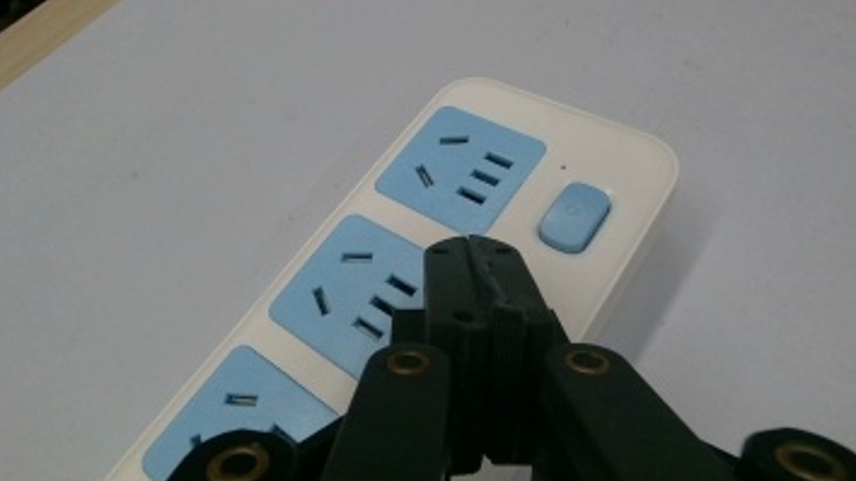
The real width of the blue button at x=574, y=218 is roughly 1.2 centimetres.
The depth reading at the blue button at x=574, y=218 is 12.3 centimetres.
